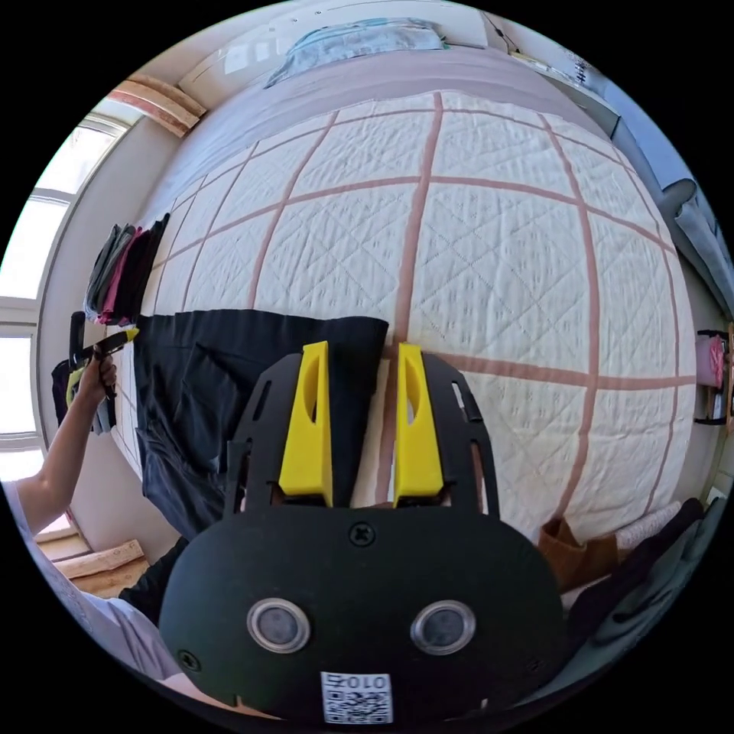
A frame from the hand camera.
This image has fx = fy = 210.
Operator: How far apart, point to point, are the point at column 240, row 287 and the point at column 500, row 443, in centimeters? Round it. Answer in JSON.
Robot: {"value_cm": 32}
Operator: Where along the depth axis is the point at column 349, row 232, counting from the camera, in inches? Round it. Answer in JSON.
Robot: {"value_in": 7}
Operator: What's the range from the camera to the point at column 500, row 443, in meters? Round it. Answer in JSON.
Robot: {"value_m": 0.15}
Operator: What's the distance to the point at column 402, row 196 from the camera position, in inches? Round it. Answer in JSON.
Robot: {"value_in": 7}
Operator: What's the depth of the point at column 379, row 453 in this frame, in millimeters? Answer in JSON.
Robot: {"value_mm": 178}
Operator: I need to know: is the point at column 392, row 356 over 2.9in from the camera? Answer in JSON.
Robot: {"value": true}
